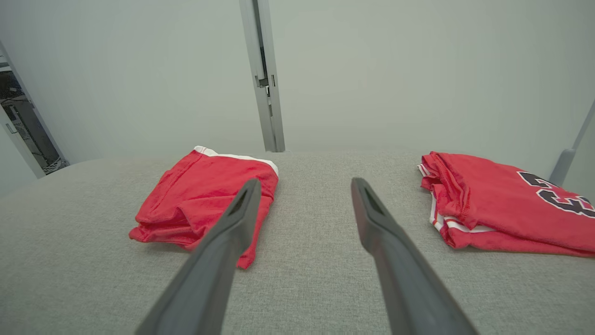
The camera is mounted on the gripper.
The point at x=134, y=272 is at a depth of 25.6 centimetres.
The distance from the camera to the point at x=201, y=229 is 24.7 centimetres.
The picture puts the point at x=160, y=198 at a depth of 29.3 centimetres.
